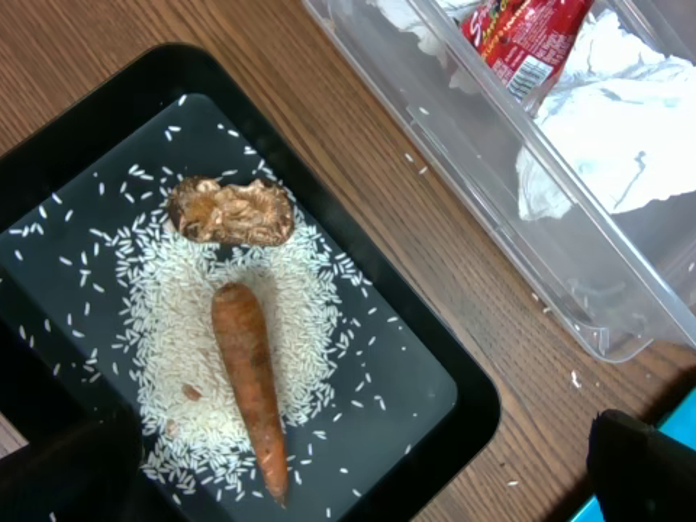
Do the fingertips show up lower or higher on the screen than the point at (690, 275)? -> lower
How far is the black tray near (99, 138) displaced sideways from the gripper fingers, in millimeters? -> 147 millimeters left
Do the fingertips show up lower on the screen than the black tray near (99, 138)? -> yep
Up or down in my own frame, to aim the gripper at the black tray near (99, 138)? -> up
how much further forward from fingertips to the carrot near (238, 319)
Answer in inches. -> 5.2 inches
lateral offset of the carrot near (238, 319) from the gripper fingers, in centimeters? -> 6.5 centimeters left
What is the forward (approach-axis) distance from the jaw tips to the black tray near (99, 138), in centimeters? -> 19.0 centimeters
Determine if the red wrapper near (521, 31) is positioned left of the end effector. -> nope
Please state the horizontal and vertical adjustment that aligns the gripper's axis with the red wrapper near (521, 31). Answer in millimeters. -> 93 millimeters right, 74 millimeters up
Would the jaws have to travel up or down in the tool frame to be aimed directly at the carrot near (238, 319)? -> down
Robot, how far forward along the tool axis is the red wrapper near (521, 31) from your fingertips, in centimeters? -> 24.5 centimeters
